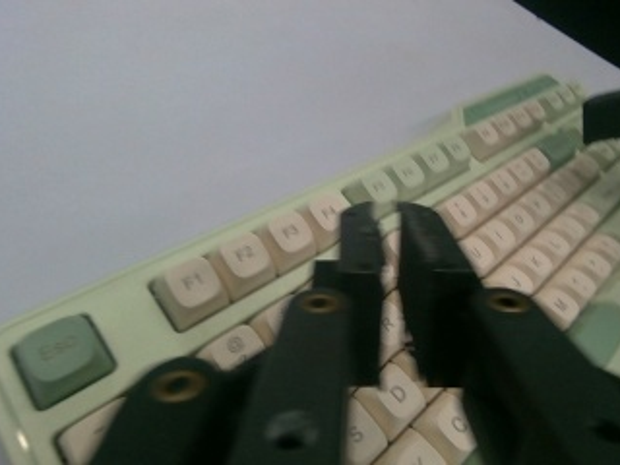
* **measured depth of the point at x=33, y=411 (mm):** 111
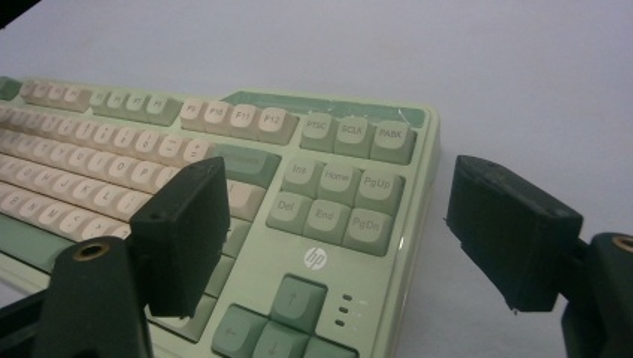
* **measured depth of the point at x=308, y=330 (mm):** 124
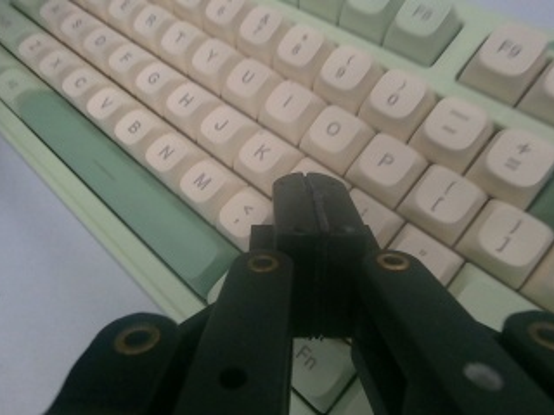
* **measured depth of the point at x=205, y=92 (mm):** 135
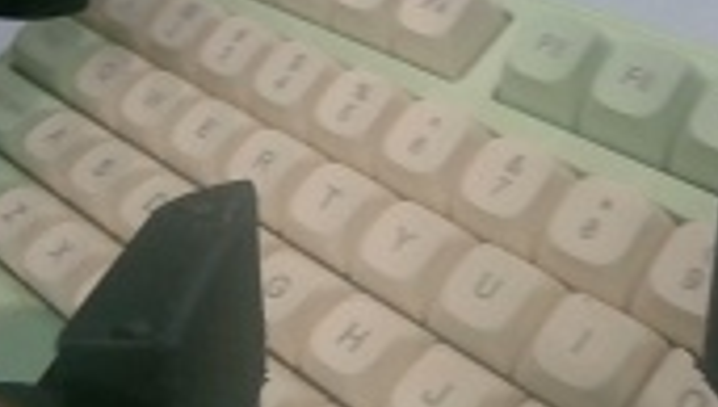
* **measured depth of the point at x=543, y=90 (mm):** 167
